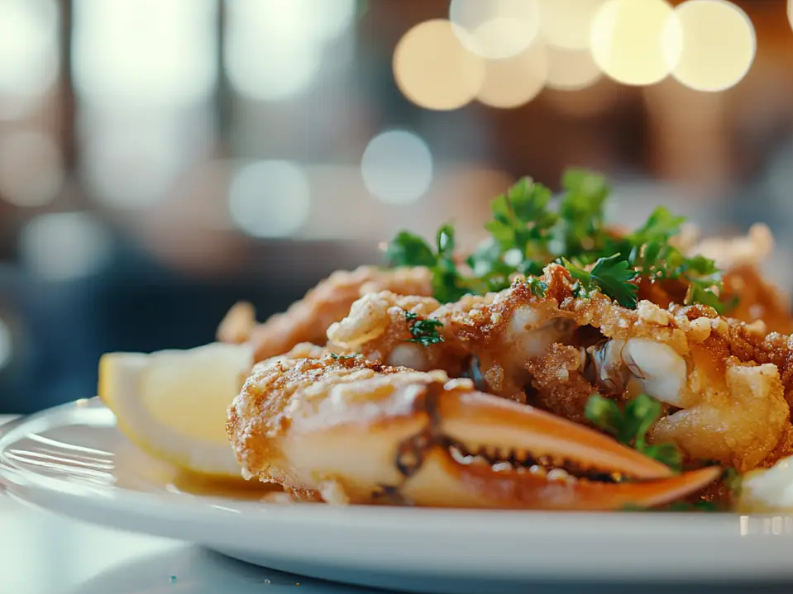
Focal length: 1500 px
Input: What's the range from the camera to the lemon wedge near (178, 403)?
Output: 392 mm.
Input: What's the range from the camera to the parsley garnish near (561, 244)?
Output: 409 mm.
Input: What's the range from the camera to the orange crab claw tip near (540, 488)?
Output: 285 mm.
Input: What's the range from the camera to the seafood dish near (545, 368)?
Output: 331 mm.
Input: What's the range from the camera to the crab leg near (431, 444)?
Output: 286 mm.
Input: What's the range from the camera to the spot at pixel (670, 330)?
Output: 319 mm.
